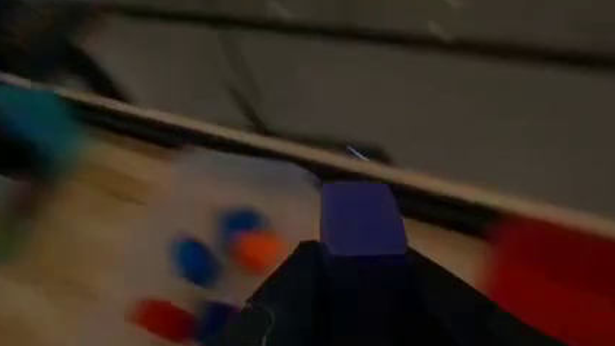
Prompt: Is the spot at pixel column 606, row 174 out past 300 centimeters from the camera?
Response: no

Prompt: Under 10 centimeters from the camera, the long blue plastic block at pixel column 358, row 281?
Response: yes

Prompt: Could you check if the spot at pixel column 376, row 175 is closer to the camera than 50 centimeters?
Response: yes

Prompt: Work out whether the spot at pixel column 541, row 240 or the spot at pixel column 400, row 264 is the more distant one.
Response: spot at pixel column 541, row 240

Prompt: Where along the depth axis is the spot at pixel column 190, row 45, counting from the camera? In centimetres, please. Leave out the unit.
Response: 204.1

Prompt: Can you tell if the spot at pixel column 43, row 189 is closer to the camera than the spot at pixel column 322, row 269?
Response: no

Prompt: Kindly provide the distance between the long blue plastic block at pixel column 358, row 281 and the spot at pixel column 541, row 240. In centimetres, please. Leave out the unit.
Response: 22.9

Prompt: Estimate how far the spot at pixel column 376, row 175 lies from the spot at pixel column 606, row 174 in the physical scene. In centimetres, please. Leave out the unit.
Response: 108.7

